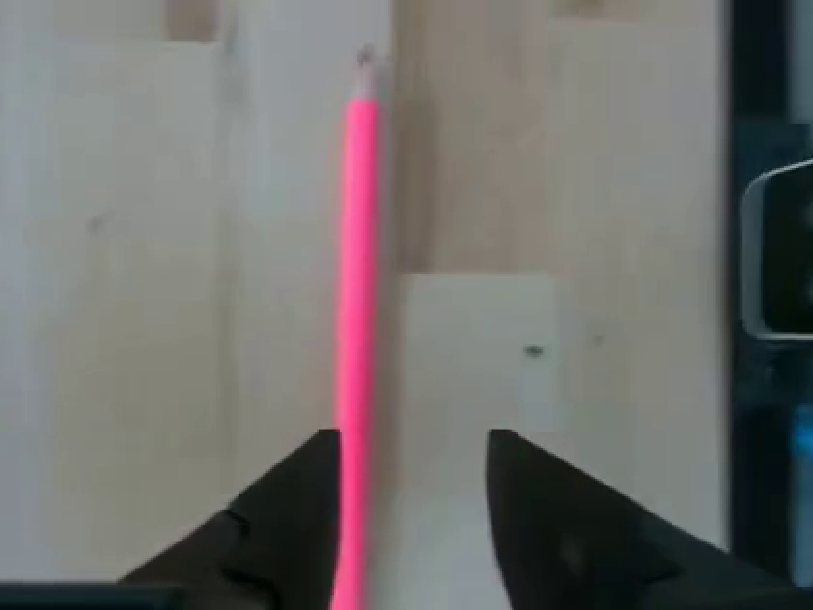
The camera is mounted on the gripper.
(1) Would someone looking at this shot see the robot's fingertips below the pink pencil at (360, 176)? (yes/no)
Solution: Yes
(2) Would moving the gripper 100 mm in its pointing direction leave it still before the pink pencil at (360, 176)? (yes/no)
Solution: No
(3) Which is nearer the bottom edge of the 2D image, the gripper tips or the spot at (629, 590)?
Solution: The spot at (629, 590)
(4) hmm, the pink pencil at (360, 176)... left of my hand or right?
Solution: Left
